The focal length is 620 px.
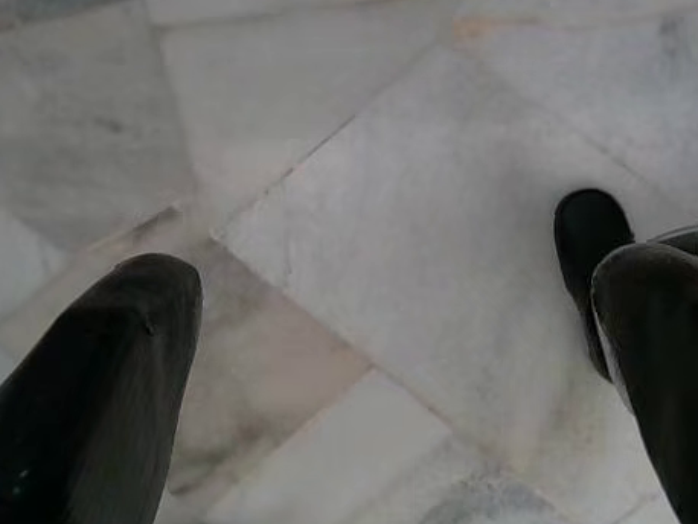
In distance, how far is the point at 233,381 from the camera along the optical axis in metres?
0.733

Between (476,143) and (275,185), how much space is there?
22.0 cm

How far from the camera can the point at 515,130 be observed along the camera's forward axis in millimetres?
613

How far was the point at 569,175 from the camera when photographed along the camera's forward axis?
0.608 m

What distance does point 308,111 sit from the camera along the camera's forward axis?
2.165ft

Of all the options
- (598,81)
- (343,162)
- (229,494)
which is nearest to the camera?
(598,81)

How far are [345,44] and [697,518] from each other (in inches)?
24.44

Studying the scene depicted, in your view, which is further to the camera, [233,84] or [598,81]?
[233,84]

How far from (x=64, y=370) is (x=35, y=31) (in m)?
0.795

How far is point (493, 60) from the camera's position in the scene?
608mm

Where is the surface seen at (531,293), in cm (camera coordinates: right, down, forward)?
(18.7, 3.1, 63.4)

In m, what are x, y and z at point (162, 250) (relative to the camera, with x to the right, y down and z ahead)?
(-0.217, -0.014, 0.730)

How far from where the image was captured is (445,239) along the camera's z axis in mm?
646

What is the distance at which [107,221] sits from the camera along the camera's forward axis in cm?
74.3

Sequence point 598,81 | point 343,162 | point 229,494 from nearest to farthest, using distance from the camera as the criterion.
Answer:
point 598,81
point 343,162
point 229,494

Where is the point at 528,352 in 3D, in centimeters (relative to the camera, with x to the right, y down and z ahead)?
(18.6, 9.3, 64.4)

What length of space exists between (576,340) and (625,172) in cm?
17.4

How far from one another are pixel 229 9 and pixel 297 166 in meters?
0.185

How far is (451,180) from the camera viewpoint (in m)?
0.636

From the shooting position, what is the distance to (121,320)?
0.238ft

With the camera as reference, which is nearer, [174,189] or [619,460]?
[619,460]

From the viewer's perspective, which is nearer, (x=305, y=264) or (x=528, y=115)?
(x=528, y=115)

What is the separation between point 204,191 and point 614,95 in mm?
441
